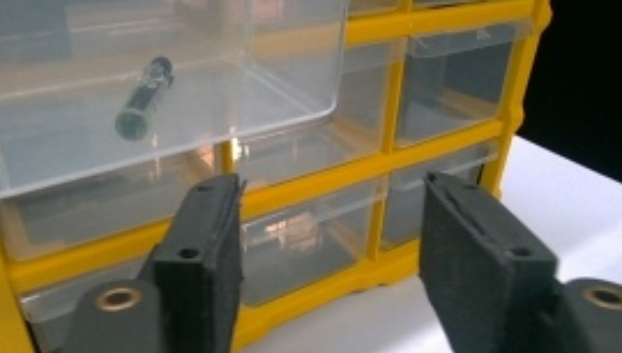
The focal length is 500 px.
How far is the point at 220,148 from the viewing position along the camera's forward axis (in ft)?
0.898

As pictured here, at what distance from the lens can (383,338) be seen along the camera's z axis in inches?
14.35

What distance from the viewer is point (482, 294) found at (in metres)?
0.081

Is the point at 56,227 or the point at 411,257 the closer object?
the point at 56,227

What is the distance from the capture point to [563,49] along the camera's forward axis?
122.7 centimetres

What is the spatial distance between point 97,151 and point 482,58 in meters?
0.307

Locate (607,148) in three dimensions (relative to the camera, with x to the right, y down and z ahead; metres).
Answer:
(0.680, -0.063, 1.187)

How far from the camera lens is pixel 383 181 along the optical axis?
1.167ft

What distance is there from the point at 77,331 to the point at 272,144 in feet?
0.782

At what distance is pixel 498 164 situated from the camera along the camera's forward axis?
1.408 feet

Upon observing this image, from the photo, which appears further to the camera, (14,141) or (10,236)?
(10,236)

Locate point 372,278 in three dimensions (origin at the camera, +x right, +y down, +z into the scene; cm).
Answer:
(4.7, 7.9, 39.4)

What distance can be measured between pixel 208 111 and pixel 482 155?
0.312 meters

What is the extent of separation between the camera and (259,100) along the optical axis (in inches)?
6.26

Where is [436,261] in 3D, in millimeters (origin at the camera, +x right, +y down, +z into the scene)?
(25, 17, 101)

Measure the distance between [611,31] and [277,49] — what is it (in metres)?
1.205

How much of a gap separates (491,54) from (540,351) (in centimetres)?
33.4

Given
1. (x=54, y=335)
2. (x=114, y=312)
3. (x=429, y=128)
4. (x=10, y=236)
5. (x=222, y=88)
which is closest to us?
(x=114, y=312)

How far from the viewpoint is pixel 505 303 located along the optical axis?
0.076 m

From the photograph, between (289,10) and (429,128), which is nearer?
(289,10)

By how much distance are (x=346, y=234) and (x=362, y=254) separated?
0.031m

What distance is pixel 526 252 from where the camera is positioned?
0.254 feet

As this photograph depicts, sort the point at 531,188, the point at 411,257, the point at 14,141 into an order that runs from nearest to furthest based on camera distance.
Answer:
the point at 14,141
the point at 411,257
the point at 531,188
